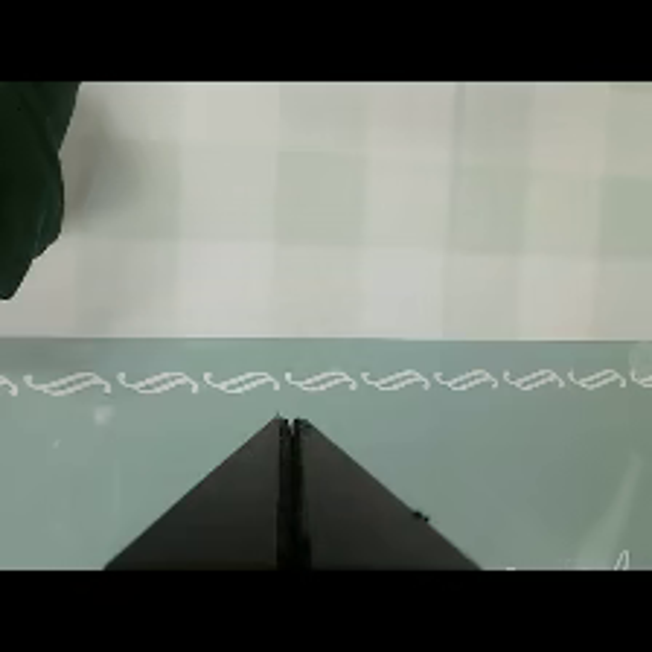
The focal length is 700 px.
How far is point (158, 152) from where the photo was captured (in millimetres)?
271

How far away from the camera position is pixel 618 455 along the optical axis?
0.339m

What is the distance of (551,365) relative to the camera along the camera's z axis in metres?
0.323

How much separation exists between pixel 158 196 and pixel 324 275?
7.4cm

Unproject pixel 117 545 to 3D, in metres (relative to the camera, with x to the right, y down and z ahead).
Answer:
(-0.075, 0.085, 0.284)

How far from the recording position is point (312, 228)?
0.289 metres

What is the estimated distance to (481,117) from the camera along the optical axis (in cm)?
30.2

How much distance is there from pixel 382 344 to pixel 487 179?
0.086 metres

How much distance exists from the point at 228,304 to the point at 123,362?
0.047m

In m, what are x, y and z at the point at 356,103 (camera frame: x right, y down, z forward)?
(0.022, -0.097, 0.288)

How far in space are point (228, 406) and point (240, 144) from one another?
10.6 centimetres

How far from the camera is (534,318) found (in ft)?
1.045

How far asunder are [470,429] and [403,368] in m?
0.044

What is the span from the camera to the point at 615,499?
13.43 inches

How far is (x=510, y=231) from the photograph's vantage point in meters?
0.311

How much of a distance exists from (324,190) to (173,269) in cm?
7.0

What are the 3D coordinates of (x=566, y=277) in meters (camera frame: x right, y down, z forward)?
(0.120, -0.027, 0.320)

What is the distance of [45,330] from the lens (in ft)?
0.878
